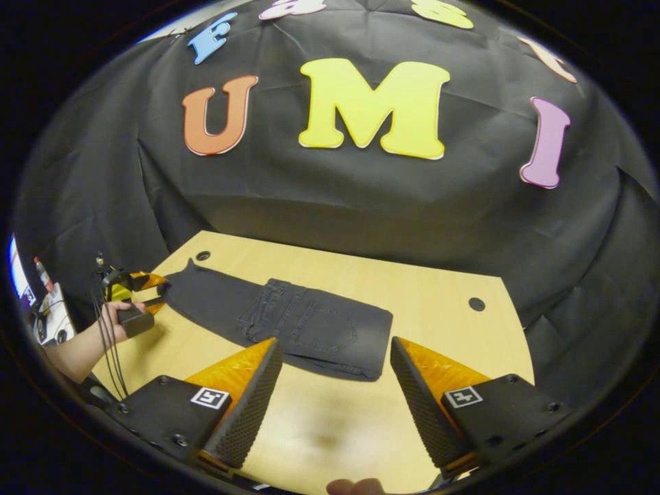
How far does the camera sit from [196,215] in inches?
29.12

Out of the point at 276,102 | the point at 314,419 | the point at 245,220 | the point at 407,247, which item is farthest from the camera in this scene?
the point at 245,220

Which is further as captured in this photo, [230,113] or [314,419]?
[230,113]

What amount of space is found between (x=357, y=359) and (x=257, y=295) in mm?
294

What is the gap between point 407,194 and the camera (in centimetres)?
50.3

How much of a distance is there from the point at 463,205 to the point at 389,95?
0.356m

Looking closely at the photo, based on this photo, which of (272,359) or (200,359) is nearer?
(272,359)

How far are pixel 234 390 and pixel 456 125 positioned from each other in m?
0.596

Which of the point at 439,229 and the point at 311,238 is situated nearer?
the point at 439,229

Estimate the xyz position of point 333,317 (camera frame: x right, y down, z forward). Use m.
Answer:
(0.006, 0.162, 0.426)

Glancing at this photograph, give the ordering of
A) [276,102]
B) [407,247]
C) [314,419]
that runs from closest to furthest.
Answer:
[314,419] < [276,102] < [407,247]

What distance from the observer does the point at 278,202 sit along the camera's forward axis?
61.1cm

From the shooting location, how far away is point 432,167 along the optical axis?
447 millimetres

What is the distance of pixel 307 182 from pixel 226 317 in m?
0.429

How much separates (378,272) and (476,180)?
1.282 ft

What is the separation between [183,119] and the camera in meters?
0.488

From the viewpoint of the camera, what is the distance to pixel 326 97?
41.2cm

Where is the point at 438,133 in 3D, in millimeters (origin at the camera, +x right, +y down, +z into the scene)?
(246, -300, 395)

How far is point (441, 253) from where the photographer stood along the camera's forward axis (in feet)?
1.951

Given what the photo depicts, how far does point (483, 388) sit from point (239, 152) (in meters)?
0.700

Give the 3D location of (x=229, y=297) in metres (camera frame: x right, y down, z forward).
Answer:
(-0.251, 0.138, 0.494)

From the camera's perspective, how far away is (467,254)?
1.874ft

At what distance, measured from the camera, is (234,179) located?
59.8cm
